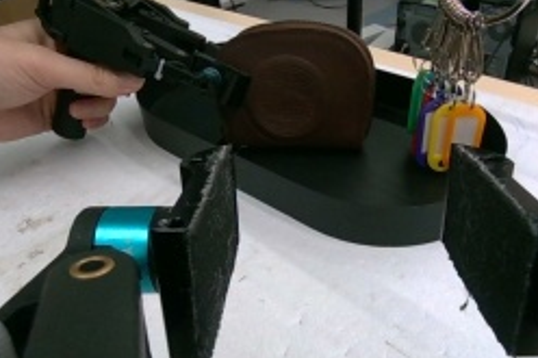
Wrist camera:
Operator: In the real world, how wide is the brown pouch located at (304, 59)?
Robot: 8.1cm
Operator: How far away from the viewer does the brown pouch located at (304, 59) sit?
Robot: 30.1cm
